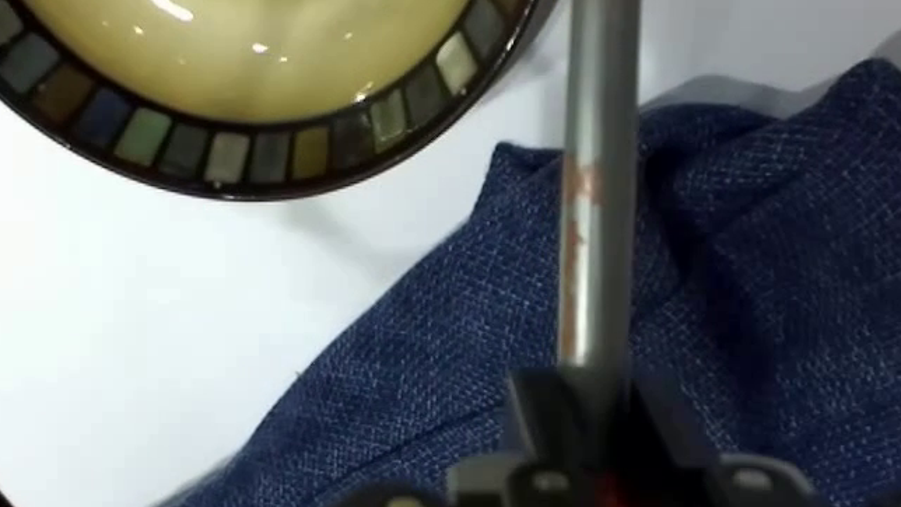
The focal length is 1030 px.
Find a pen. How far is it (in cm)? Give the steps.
Location: (602, 170)
Endpoints: (561, 194), (635, 198)
Size in the image = sqrt((635 - 561)**2 + (198 - 194)**2) = 74 px
Actual size ~ 1.1 cm
Depth = focal length * actual size / size in the image = 1030 * 1.1 / 74 = 15.3 cm
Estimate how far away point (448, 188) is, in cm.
38.8
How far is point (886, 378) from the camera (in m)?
0.33
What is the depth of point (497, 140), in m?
0.38
